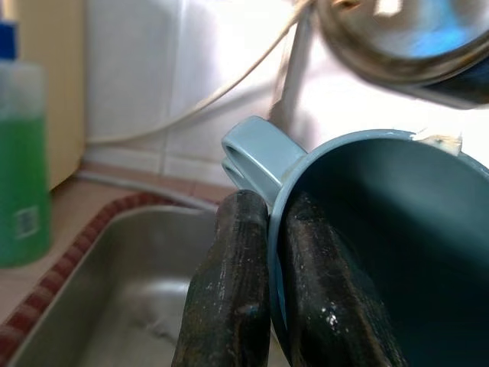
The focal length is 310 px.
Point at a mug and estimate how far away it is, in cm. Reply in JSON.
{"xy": [406, 200], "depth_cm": 9.9}
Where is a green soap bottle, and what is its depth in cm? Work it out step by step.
Position in the image: (24, 193)
Edges: (25, 63), (25, 263)
Apparent size = 263 - 63 = 200 px
Physical size ~ 17.0 cm
Distance = focal length * physical size / apparent size = 310 * 17.0 / 200 = 26.4 cm
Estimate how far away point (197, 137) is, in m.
0.484
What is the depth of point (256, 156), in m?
0.088
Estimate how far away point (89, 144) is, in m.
0.475
